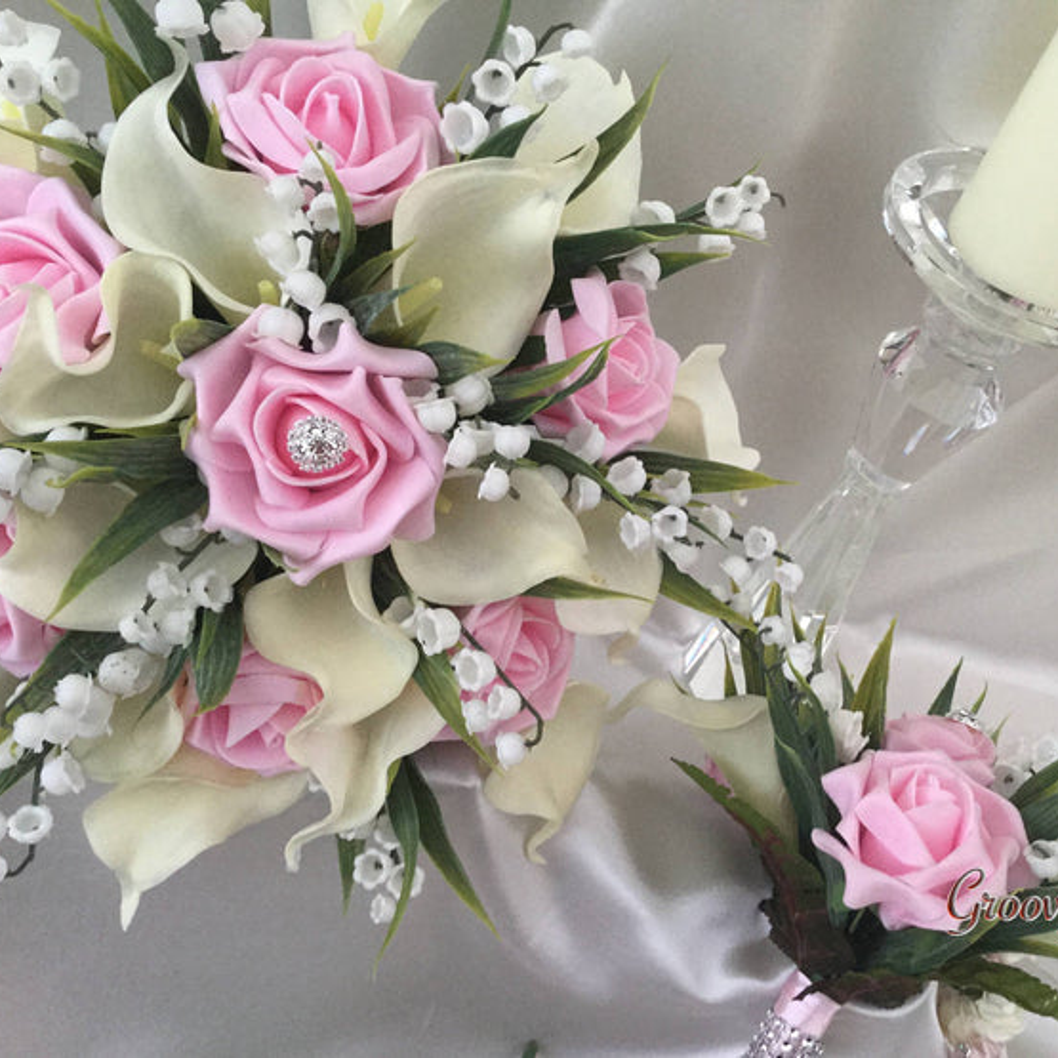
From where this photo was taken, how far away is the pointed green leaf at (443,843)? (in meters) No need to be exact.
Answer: 0.52
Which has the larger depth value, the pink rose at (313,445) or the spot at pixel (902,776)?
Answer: spot at pixel (902,776)
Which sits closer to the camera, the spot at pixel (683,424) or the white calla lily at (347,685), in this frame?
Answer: white calla lily at (347,685)
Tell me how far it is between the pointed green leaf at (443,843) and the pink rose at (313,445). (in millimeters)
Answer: 140
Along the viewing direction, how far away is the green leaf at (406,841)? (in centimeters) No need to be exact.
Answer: 51
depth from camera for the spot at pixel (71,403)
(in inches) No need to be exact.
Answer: 18
